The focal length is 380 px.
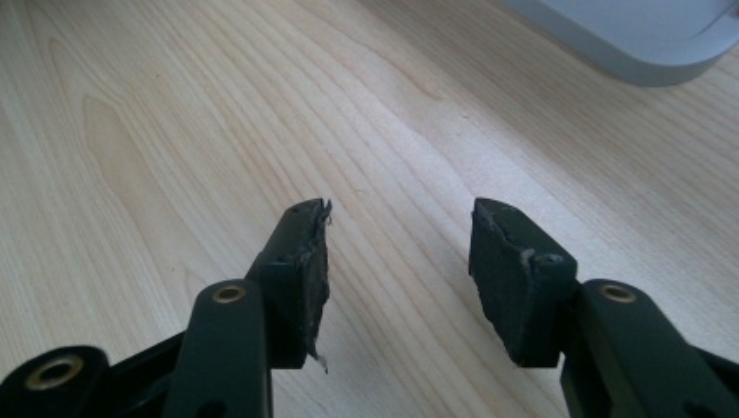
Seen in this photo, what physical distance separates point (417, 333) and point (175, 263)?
10.9cm

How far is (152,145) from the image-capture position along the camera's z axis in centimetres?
18.7

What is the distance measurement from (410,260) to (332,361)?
0.046m

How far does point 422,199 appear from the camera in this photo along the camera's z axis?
0.145m

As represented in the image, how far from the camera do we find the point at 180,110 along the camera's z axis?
18.9cm

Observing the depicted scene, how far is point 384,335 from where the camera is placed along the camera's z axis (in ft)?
0.444

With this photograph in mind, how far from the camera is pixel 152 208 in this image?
0.581 ft

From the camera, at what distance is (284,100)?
0.174 m

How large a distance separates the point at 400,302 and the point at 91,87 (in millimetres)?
208

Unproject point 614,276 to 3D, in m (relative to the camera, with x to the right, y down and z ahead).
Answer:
(0.080, 0.022, 0.122)

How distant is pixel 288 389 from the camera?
0.139 meters

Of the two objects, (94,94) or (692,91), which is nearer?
(692,91)

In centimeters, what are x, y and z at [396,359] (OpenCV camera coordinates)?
(1.0, 5.3, 13.2)

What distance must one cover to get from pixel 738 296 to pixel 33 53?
35.9cm

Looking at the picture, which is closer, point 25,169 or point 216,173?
point 216,173

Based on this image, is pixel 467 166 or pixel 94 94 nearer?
pixel 467 166

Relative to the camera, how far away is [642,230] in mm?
124

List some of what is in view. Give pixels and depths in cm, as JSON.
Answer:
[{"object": "grey box", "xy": [644, 33], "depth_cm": 13.2}]
